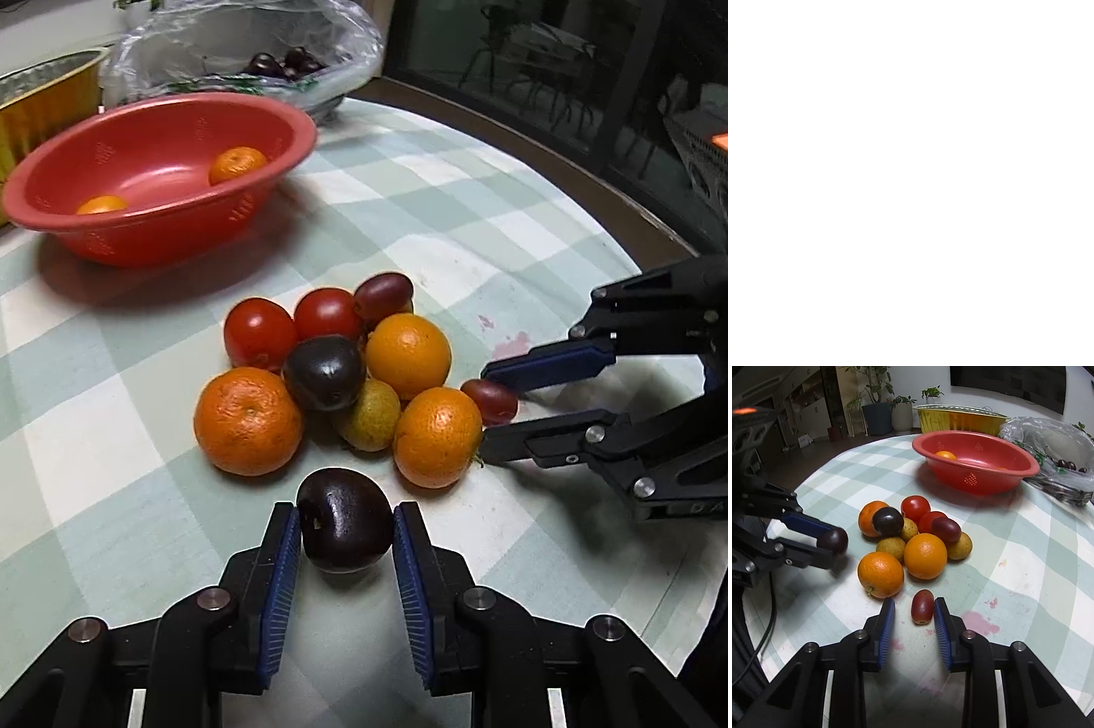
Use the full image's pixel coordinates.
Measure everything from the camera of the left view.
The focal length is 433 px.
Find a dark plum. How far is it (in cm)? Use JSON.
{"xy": [345, 529], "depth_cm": 11.2}
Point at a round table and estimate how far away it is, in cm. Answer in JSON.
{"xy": [8, 414], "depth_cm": 15.6}
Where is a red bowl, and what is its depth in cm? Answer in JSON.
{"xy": [134, 238], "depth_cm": 17.7}
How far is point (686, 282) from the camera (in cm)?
13.9
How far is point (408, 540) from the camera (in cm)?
10.5
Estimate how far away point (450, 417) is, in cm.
14.4
